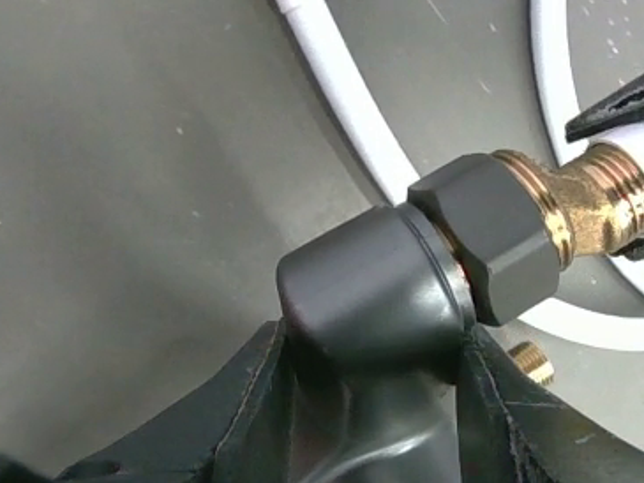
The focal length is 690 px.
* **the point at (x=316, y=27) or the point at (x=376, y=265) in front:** the point at (x=376, y=265)
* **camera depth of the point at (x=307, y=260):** 11.6 cm
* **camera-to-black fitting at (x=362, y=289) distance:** 11.3 cm
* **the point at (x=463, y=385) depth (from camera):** 12.6 cm
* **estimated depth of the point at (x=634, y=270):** 29.9 cm
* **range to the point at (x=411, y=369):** 12.2 cm
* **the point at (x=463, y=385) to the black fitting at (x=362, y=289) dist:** 3.0 cm
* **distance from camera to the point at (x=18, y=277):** 21.6 cm
